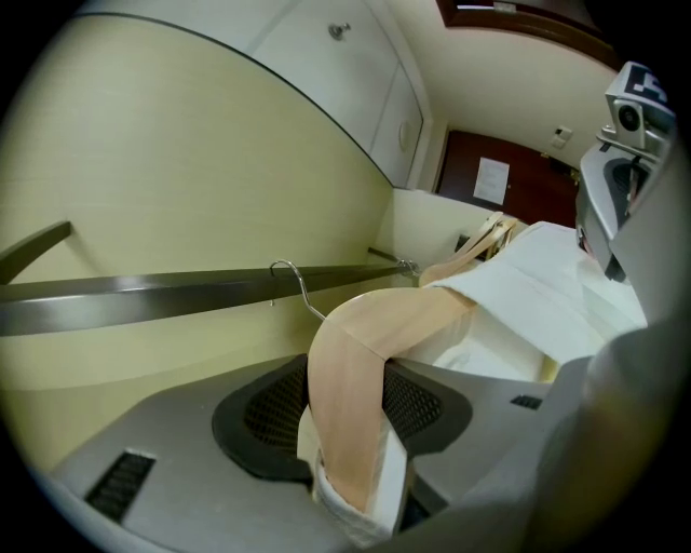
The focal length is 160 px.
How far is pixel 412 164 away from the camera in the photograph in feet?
3.240

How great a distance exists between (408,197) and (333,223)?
1.147 feet

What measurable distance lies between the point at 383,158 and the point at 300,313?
31.53 inches

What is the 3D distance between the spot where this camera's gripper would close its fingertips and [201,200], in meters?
0.277

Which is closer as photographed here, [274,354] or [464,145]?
[274,354]

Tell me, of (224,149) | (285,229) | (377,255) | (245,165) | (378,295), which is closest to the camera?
(378,295)

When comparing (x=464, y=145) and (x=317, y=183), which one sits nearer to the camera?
(x=317, y=183)

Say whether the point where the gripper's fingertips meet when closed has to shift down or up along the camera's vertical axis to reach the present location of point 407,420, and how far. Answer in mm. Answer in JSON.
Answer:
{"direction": "down", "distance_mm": 19}

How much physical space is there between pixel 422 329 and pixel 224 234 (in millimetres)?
297

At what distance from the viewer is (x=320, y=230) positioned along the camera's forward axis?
39.8 centimetres

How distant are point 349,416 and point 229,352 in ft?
1.194

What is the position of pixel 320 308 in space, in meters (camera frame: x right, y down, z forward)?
(-0.078, 0.112, 0.532)

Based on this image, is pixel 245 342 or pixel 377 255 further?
pixel 377 255

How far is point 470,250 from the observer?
13.25 inches

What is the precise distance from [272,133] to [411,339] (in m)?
0.341

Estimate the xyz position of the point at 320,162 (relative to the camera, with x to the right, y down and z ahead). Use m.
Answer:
(-0.051, -0.241, 0.309)

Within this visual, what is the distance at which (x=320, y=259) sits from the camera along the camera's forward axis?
442 mm

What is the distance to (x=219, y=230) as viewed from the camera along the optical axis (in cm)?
22.0

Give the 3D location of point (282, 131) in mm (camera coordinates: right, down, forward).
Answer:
(-106, -249, 219)

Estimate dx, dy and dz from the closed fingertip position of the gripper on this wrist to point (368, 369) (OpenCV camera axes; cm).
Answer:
(0.7, 0.2, -2.3)

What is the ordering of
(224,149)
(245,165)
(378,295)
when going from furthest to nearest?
(245,165)
(224,149)
(378,295)

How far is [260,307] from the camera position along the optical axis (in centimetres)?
34.3

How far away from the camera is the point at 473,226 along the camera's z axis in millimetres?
438

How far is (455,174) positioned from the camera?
36.96 inches

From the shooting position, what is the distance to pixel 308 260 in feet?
1.342

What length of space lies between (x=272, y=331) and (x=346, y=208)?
1.265 feet

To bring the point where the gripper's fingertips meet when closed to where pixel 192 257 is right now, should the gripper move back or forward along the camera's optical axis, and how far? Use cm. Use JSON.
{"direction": "forward", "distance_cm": 9.0}
